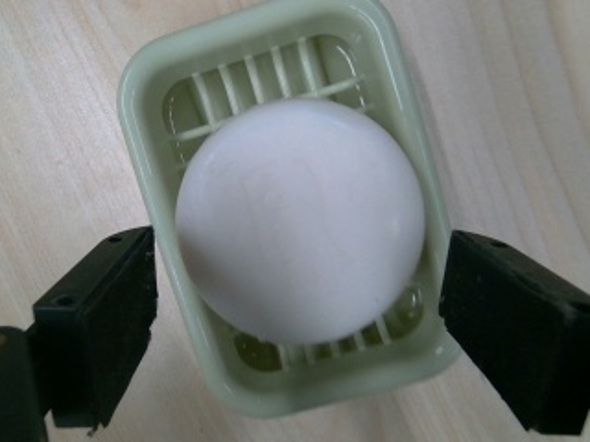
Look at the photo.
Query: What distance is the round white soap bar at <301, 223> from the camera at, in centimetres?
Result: 10 cm
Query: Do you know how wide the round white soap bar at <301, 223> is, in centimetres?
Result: 6 cm
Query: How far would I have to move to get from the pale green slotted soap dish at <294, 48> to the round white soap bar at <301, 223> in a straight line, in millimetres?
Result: 68 mm
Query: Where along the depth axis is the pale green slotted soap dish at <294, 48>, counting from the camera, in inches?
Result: 5 in
